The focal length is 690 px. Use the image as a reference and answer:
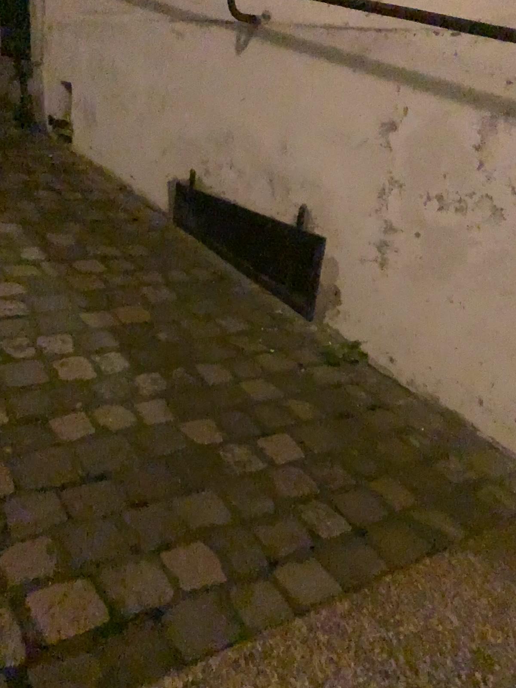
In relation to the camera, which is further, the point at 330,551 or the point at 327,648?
the point at 330,551

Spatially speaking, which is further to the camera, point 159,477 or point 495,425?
point 495,425

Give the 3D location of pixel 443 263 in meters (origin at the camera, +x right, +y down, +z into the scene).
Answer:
(0.44, -0.19, 1.63)

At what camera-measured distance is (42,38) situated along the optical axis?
3301 mm

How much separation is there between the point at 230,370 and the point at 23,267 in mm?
718

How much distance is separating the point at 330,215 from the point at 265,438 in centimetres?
73

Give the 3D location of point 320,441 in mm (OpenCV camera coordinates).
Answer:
(136, 212, 1479)

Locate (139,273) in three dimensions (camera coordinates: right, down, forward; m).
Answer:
(-0.35, -0.21, 2.06)

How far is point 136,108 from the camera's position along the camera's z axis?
2645mm

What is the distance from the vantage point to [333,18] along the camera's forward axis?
5.87ft

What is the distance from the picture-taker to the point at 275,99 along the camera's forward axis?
2.01 meters

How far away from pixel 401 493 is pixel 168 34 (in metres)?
1.82

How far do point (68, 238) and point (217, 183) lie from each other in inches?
20.4

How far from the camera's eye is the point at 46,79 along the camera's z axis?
3.31 metres

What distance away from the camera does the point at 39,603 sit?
100 centimetres

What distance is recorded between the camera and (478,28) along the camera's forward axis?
55.7 inches

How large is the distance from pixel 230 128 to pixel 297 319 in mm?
677

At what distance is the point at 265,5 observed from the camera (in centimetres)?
199

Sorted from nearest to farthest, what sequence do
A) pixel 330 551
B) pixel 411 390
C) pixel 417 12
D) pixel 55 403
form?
pixel 330 551 → pixel 55 403 → pixel 417 12 → pixel 411 390

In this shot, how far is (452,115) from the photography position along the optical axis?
1533mm

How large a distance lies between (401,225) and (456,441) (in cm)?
55

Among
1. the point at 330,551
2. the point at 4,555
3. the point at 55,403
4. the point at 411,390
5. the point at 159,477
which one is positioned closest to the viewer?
the point at 4,555

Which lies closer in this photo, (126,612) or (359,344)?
(126,612)
